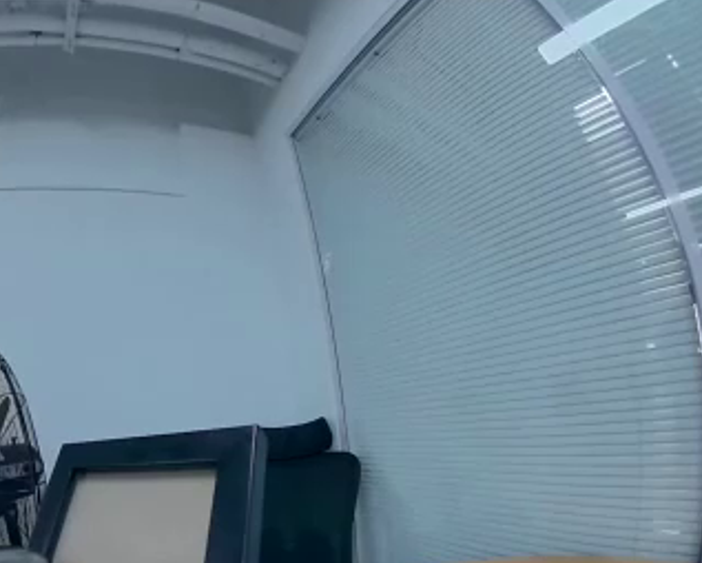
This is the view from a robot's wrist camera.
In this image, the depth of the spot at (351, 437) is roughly 1.153 meters.
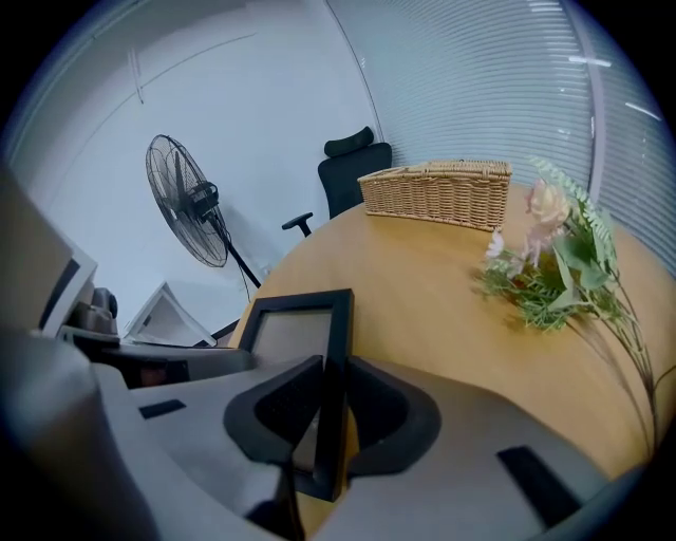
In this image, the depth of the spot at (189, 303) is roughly 1.041 meters.
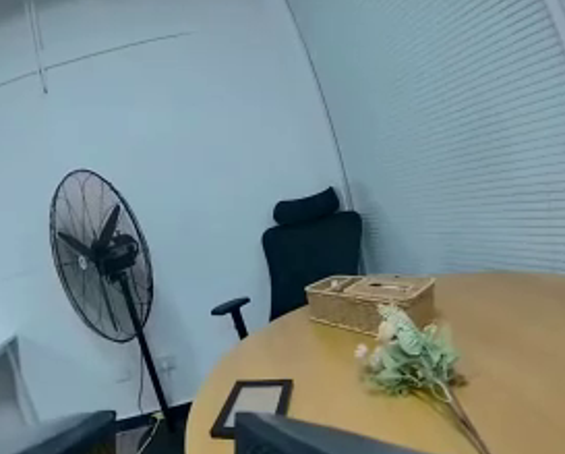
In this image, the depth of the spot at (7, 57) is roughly 1.178 meters.
